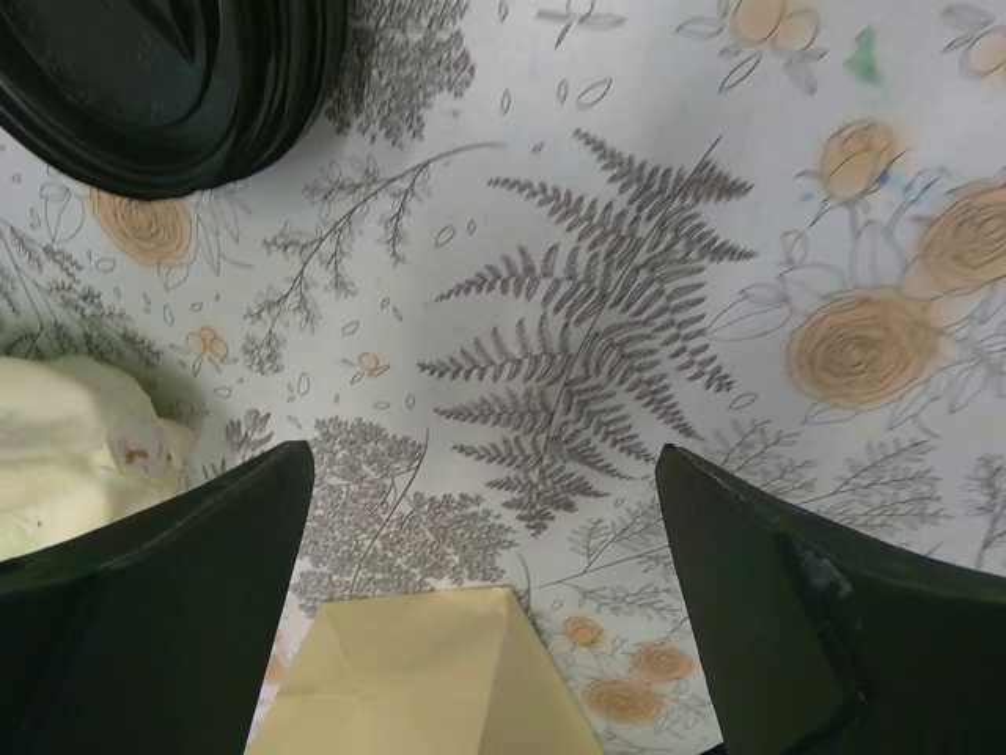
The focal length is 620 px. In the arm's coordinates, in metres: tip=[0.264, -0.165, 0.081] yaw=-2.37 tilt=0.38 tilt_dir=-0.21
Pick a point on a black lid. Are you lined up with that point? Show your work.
Black lid: pixel (148, 98)
Spot straight below the gripper: (531, 333)
Error right in the picture ≈ -0.089 m
Error up in the picture ≈ 0.074 m
Picture right, in the arm's axes = (cos(yaw), sin(yaw)) = (cos(-2.37), sin(-2.37)) = (-0.717, -0.697)
Picture up, in the arm's axes = (-sin(yaw), cos(yaw)) = (0.697, -0.717)
Move = error right × picture right + error up × picture up = -0.089 × (-0.717, -0.697) + 0.074 × (0.697, -0.717) = (0.115, 0.009) m
New position = tip + move = (0.264, -0.165) + (0.115, 0.009) = (0.379, -0.156) m
Distance to move = √(0.115² + 0.009²) = 0.115 m
Lined up (within 0.02 m)? 0.115 ≥ 0.02, so no
